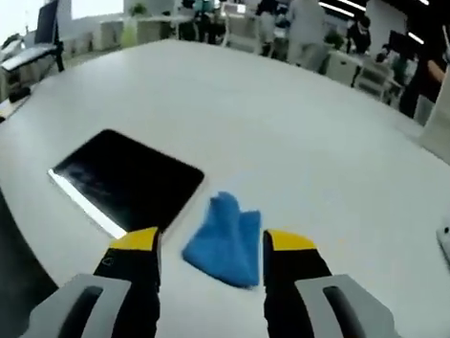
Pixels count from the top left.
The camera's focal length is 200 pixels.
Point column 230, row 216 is 2.6 cm above the table.
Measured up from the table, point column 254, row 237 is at 1.8 cm.
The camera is 22.9 cm above the table.
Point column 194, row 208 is 0.0 cm above the table.
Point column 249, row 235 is 1.8 cm above the table.
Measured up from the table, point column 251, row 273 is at 2.1 cm.
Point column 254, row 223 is 1.8 cm above the table.
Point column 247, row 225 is 1.8 cm above the table.
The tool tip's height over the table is 10.9 cm.
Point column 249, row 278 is 1.9 cm above the table.
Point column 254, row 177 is 0.0 cm above the table.
